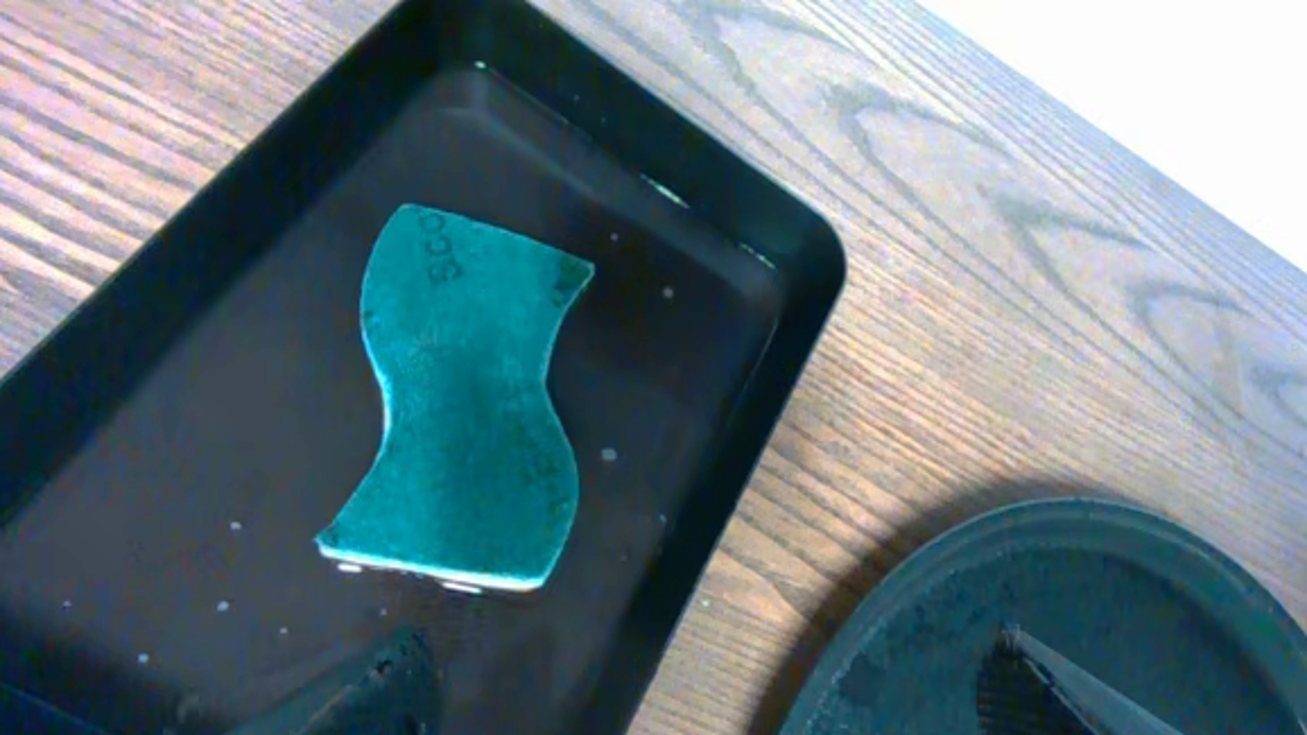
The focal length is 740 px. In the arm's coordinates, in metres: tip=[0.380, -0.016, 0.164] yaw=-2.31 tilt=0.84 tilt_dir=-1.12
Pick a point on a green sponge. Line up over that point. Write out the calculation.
Green sponge: at (464, 396)
Where the gripper would land: (514, 651)
Error right in the image ≈ -0.026 m
Error up in the image ≈ 0.076 m
Image right, in the arm's axes = (cos(yaw), sin(yaw)) = (cos(-2.31), sin(-2.31)) = (-0.674, -0.739)
Image up, in the arm's axes = (-sin(yaw), cos(yaw)) = (0.739, -0.674)
Move = error right × image right + error up × image up = -0.026 × (-0.674, -0.739) + 0.076 × (0.739, -0.674) = (0.074, -0.032) m
New position = tip + move = (0.380, -0.016) + (0.074, -0.032) = (0.454, -0.048) m
Distance to move = √(0.074² + (-0.032)²) = 0.081 m
Already lined up (within 0.02 m)? 0.081 ≥ 0.02, so no
